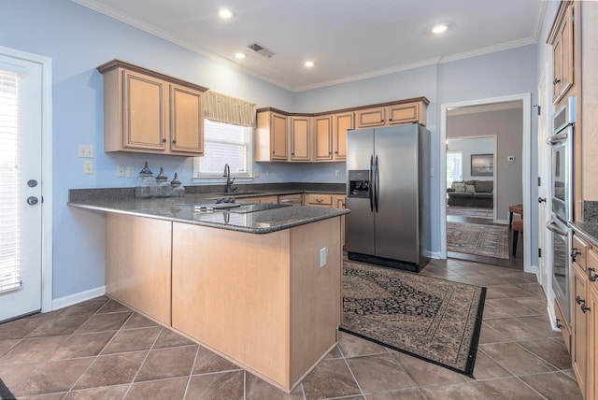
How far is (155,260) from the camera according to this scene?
2.26 m

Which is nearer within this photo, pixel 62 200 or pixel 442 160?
pixel 62 200

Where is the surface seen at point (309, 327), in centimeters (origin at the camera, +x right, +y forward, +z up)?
(6, 175, -73)

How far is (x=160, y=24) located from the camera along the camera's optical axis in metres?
3.13

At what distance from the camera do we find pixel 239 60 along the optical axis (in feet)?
13.3

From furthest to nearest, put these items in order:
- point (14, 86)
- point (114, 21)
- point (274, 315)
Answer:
point (114, 21)
point (14, 86)
point (274, 315)

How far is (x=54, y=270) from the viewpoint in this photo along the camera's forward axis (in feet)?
8.38

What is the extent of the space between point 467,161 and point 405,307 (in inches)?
404

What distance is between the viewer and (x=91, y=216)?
2764 millimetres

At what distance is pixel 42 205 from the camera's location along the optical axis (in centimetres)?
246

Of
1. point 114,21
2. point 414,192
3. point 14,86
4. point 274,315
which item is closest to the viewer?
point 274,315

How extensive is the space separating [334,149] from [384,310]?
280cm

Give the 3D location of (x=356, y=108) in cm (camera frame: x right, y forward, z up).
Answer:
(83, 443, 132)

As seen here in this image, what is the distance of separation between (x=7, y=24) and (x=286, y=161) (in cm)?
327

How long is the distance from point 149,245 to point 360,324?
1684 millimetres

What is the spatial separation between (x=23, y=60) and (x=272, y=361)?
2.84m

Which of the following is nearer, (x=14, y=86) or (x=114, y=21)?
(x=14, y=86)

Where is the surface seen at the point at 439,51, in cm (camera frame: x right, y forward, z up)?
(177, 384, 186)

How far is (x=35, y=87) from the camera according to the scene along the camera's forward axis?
2402 millimetres

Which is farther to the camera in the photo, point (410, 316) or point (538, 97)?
point (538, 97)

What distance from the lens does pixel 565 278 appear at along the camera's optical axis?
1743 mm

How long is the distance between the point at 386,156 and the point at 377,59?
54.8 inches

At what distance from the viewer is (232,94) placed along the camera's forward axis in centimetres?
421
